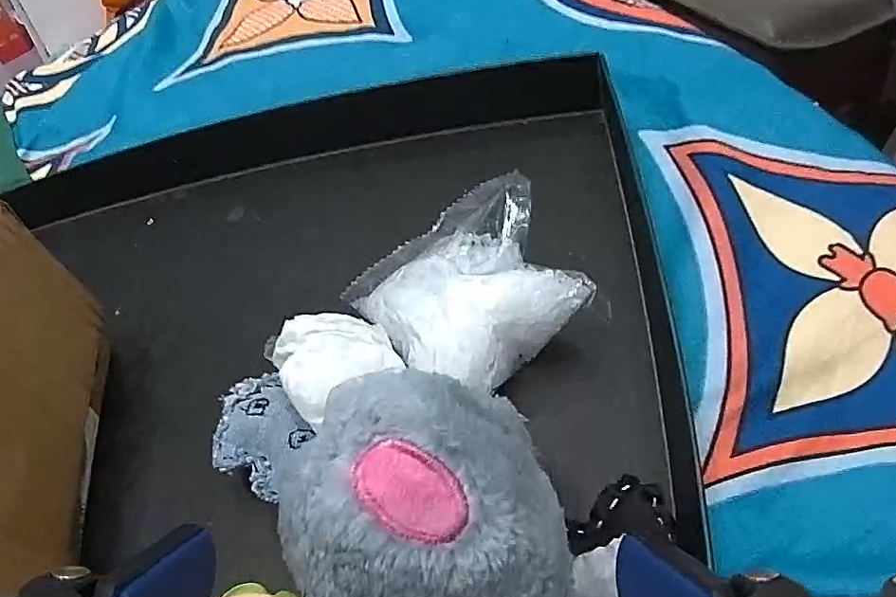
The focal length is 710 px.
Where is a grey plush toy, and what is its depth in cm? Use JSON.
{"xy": [425, 526], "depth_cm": 14.4}
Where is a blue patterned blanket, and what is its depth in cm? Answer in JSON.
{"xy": [868, 309], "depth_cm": 23.3}
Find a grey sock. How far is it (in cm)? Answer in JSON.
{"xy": [252, 443], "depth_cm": 24.5}
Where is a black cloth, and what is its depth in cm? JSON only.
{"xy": [620, 509], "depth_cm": 19.8}
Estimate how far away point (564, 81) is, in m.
0.313
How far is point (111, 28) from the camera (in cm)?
55.6
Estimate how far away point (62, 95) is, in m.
0.509
